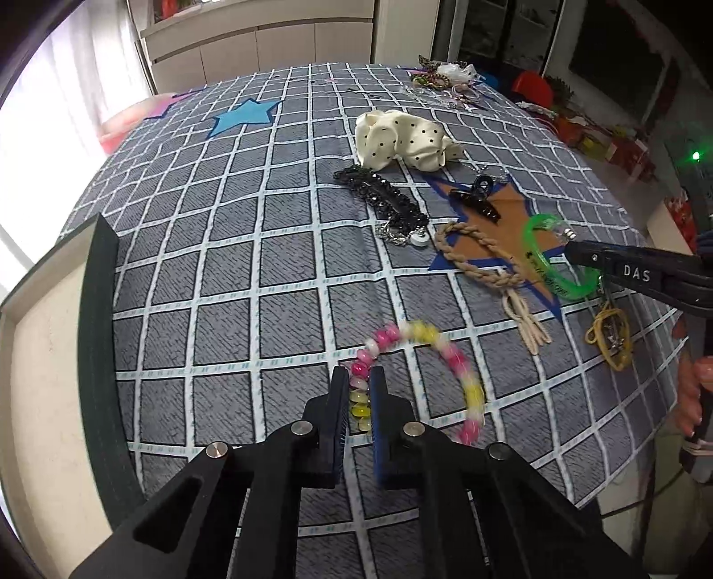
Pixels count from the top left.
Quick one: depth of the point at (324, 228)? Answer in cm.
The camera is 18 cm from the point at (324, 228).

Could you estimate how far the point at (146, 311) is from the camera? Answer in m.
I'd estimate 0.14 m.

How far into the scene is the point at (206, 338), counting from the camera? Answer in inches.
Estimated at 5 in.

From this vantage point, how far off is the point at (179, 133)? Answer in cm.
Roughly 26 cm.

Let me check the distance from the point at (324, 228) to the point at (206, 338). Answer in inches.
Around 4 in.

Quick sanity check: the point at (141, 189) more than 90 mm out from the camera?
Yes.

